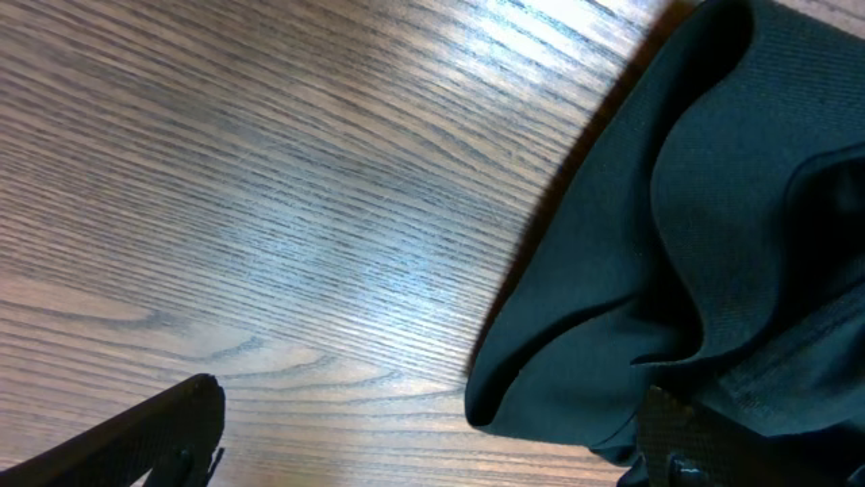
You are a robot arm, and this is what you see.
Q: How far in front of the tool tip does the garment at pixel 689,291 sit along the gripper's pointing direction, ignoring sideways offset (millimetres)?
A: 72 millimetres.
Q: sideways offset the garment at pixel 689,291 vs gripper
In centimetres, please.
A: Right: 9.9 centimetres.
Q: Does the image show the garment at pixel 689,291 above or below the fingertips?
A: Above.
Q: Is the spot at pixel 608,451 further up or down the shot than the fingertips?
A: Down.
